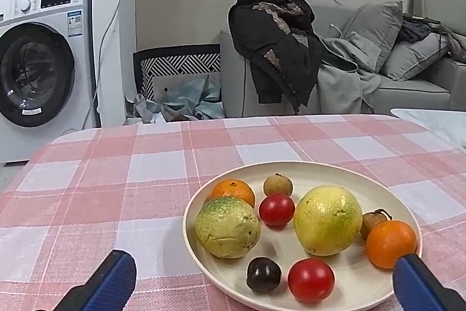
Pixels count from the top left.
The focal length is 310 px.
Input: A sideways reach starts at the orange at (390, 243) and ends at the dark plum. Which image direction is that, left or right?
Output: Left.
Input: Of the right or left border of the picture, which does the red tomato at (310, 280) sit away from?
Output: Left.
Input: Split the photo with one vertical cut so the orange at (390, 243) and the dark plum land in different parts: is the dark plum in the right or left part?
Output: Left.
